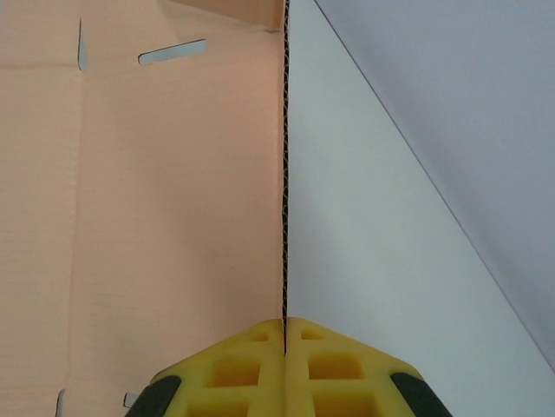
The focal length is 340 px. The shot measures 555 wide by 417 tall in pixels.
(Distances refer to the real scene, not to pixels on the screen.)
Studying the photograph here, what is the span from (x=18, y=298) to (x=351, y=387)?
0.187 metres

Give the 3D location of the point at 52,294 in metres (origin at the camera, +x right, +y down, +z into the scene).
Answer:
(-0.121, 0.046, 0.178)

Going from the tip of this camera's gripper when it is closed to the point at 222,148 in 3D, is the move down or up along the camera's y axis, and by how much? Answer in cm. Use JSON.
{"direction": "up", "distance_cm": 7.0}

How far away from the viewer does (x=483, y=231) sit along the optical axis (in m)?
0.374

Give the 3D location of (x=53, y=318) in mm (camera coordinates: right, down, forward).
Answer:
(-119, 58, 176)

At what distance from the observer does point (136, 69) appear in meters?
0.201

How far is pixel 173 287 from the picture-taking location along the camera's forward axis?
0.181 metres

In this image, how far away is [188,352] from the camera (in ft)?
0.570

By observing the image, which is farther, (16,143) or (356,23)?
(356,23)

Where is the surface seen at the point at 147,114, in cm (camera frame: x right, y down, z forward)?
(-7.6, -5.4, 19.5)

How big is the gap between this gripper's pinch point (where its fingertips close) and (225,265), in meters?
0.094

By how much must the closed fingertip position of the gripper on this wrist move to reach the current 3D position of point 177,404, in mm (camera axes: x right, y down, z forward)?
(-18, -2, -37)

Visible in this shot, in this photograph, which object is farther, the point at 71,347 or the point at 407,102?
the point at 407,102

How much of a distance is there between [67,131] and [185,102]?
0.071 m

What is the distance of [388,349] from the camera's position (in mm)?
297

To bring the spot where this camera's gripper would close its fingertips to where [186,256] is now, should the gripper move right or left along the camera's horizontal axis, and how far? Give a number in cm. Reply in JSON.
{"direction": "left", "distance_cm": 5.1}

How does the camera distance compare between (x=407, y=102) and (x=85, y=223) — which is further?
(x=407, y=102)

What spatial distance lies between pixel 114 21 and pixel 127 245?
135 mm

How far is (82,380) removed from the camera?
0.170m

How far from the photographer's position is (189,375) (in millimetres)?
65

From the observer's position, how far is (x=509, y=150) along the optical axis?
31.6cm

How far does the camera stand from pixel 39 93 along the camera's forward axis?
19.6 centimetres

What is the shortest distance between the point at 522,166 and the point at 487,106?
0.066 m

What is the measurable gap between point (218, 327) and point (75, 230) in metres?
0.096
